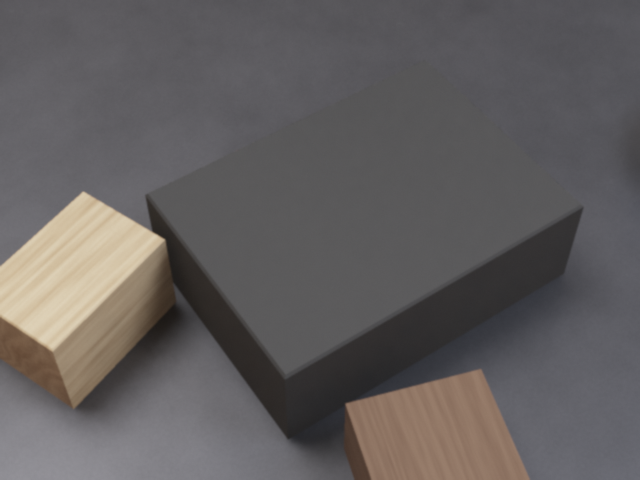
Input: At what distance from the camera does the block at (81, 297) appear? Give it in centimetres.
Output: 31.3
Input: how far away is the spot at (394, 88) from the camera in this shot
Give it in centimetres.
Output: 36.2
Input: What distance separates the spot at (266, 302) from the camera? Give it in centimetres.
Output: 30.8
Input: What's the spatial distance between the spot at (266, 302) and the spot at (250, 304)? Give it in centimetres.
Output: 0.5
